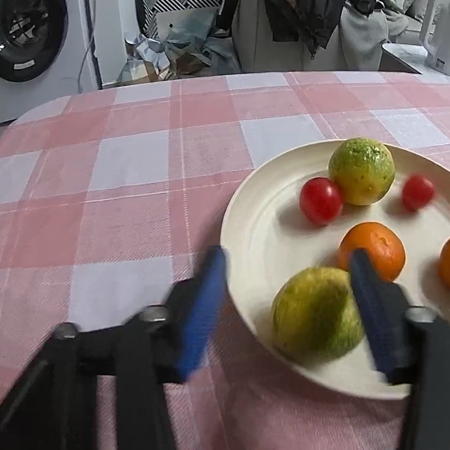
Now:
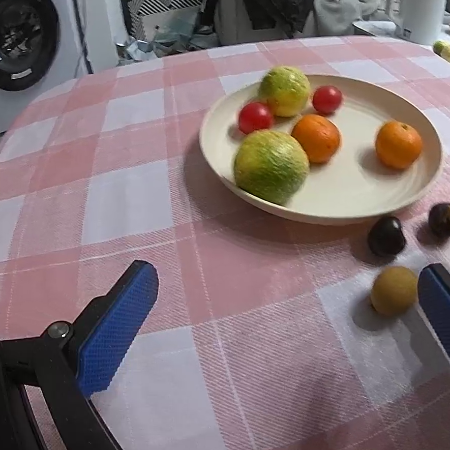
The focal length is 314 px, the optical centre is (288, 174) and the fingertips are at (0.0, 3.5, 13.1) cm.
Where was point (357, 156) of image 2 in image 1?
[418, 269]
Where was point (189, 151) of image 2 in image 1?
[202, 246]
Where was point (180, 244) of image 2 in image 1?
[196, 398]
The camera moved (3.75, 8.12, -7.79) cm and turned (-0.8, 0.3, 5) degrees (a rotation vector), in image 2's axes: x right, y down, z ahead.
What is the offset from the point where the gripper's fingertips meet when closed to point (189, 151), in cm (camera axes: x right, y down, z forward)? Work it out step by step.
Match in image 1: (202, 246)
Lens distortion: small
Without the rotation = (202, 246) rotated by (0.8, -0.3, -5) degrees = (207, 249)
Disparity in y = 249 - 151 = 98 px
Pixels from centre = 249 - 174 = 75 px
Depth = (focal length * move down - pixels from centre * move ahead) / disparity = (314 * 8.12 - 75 * (-7.79)) / 98 = (2549.68 - (-584.25)) / 98 = 3133.93 / 98 = 32.0 cm
Right of the camera: about -10.4 cm
Down from the camera: about -2.4 cm
From the fingertips = (right, down, depth) - fingertips = (-10.4, -2.4, 32.0) - (0.0, 3.5, 13.1) = (-10.4, -5.9, 18.9) cm
Between the fingers? no
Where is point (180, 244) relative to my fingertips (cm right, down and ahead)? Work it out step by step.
Match in image 1: (196, 398)
Lens distortion: too large to triangulate
Estimated depth: about 22.5 cm
Right of the camera: about -8.2 cm
Down from the camera: about 5.4 cm
From the fingertips = (right, down, depth) - fingertips = (-8.2, 5.4, 22.5) - (0.0, 3.5, 13.1) = (-8.2, 1.9, 9.4) cm
Between the fingers? no
